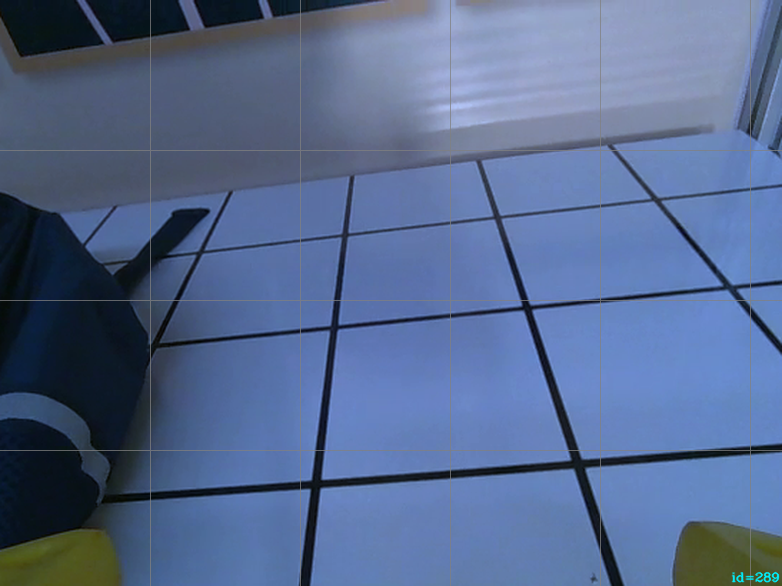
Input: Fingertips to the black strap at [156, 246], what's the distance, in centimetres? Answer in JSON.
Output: {"estimate_cm": 35.5}
